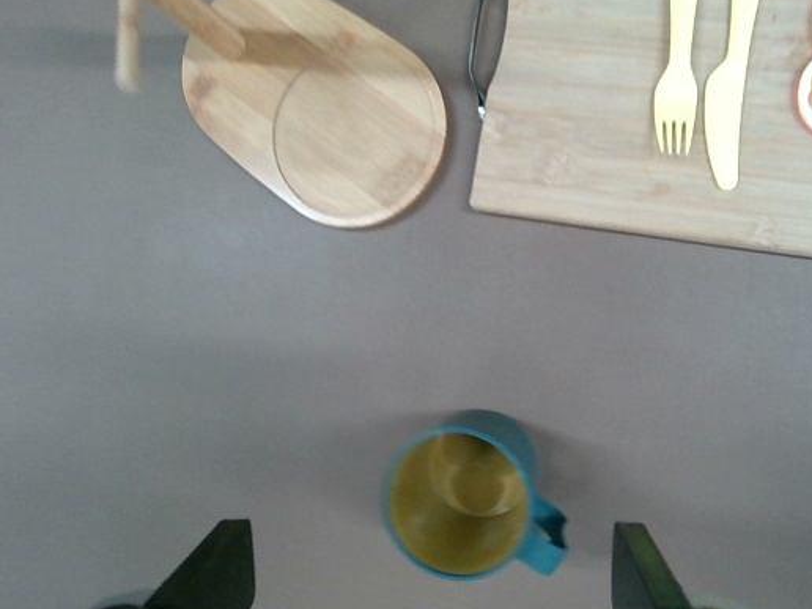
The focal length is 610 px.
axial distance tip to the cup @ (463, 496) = 22.9cm
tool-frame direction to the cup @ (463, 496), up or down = down
